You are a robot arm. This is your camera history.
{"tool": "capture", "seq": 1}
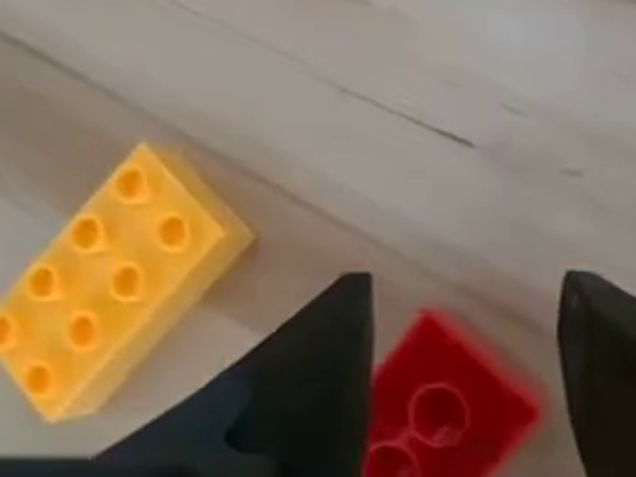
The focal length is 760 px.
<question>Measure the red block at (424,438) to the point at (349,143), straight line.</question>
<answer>3.1 inches.</answer>
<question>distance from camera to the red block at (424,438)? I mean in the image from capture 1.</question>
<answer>6.3 inches.</answer>
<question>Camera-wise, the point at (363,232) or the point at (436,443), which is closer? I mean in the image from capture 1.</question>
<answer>The point at (436,443).</answer>
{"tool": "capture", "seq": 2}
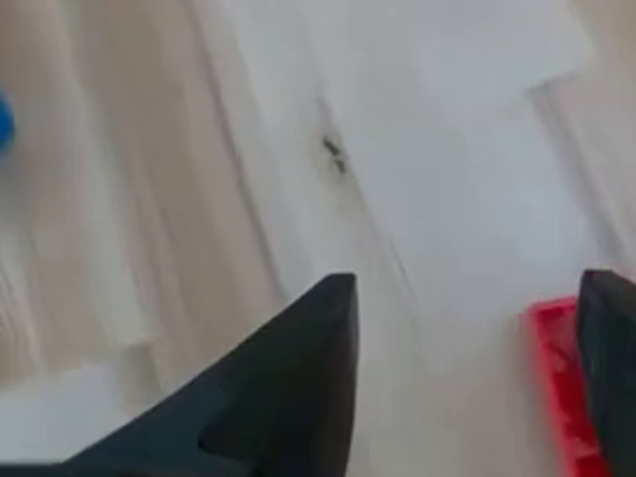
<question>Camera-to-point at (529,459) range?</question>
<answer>7.1 inches.</answer>
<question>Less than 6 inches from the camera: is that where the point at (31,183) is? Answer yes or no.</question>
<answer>No.</answer>
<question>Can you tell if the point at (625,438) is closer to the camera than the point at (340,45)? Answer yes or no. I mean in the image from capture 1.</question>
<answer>Yes.</answer>
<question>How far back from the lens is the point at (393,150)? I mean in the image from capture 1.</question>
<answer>7.6 inches.</answer>
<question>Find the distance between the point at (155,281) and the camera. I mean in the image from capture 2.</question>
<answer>7.8 inches.</answer>
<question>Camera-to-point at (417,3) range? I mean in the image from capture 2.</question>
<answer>8.0 inches.</answer>
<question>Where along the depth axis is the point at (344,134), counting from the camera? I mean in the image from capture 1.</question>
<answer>7.8 inches.</answer>
